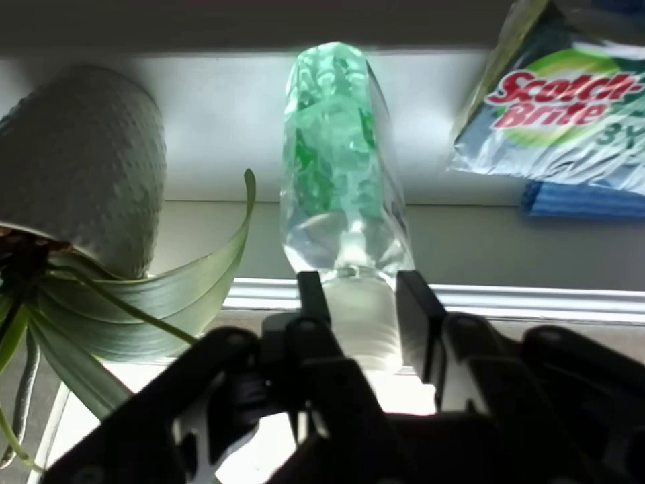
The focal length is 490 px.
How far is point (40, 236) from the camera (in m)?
0.177
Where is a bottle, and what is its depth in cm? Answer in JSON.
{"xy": [346, 243], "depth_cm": 17.4}
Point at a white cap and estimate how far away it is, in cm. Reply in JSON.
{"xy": [361, 298], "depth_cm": 16.6}
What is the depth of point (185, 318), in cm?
20.4
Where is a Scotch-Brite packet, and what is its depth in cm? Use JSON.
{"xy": [579, 116], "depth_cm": 20.4}
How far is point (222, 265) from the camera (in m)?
0.207
